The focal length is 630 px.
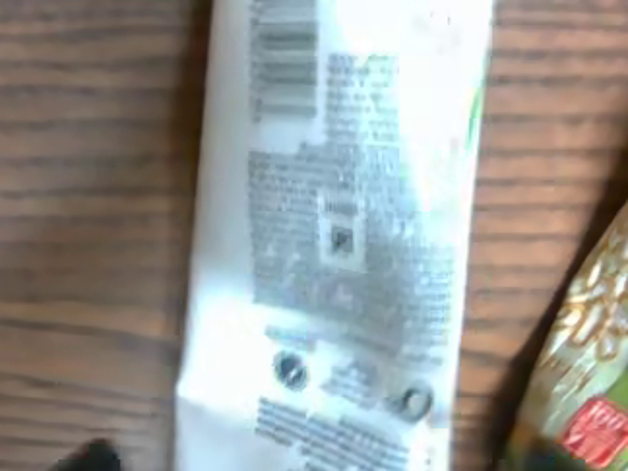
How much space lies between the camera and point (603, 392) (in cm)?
13.6

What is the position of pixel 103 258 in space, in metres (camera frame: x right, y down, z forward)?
(-0.049, 0.005, 0.145)

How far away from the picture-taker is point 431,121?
3.89 inches

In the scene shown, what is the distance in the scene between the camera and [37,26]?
0.444 feet

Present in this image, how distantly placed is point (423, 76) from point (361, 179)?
0.02 m

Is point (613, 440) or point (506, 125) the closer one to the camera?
point (613, 440)

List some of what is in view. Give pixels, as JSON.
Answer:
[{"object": "white printed plastic tube", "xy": [336, 233]}]

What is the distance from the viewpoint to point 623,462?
0.13 metres

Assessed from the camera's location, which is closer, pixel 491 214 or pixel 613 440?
pixel 613 440

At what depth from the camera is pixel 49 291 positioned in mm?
145

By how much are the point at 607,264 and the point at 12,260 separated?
13.7 cm

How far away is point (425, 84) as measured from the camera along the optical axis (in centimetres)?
9.8

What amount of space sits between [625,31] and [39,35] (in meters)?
0.14

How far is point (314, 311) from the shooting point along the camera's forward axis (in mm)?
111

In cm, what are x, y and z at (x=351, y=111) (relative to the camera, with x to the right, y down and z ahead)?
(0.6, -2.0, 10.1)

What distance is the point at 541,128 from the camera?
6.06 inches

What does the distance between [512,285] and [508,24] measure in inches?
2.49

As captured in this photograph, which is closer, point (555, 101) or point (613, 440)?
point (613, 440)
